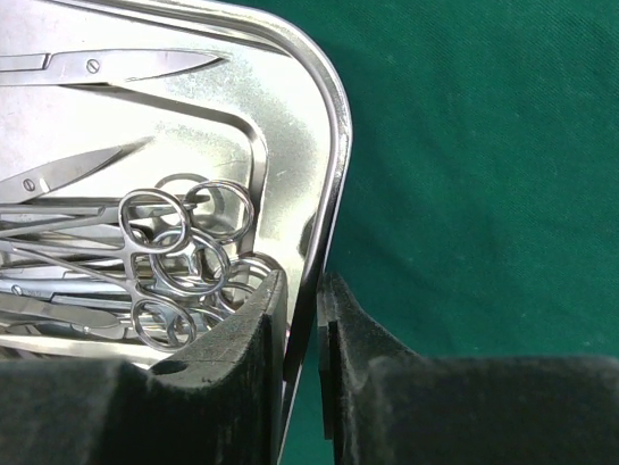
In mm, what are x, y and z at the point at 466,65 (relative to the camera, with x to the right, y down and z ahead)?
(49, -52, 137)

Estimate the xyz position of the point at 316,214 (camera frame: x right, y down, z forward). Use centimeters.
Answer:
(0.3, -0.7, 16.0)

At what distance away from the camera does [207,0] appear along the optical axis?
14.1 cm

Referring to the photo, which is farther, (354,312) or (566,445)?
(354,312)

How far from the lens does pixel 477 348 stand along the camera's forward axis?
0.17 metres

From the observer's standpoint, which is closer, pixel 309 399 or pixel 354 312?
pixel 354 312

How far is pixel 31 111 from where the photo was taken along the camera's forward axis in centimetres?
17.1

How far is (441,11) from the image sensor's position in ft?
0.44

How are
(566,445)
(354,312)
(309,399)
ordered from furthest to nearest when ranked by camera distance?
1. (309,399)
2. (354,312)
3. (566,445)

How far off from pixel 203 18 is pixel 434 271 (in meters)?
0.12

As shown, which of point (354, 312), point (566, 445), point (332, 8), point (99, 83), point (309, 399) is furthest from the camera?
point (309, 399)

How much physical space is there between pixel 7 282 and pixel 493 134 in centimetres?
20.4

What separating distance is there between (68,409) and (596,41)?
0.16m

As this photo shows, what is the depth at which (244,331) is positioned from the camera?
9.3 centimetres

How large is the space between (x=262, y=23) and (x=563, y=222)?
11.8 cm

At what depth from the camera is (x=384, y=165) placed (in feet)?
0.50

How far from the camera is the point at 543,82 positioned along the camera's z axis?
13.4cm

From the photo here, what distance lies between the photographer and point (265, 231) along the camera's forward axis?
0.17 m

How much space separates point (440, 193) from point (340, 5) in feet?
0.23

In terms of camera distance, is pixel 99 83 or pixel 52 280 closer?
pixel 99 83

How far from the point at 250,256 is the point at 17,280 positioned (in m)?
0.11

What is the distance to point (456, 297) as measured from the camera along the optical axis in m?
0.16

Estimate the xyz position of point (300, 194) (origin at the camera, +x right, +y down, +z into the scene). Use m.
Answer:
(-0.003, -0.013, 0.160)
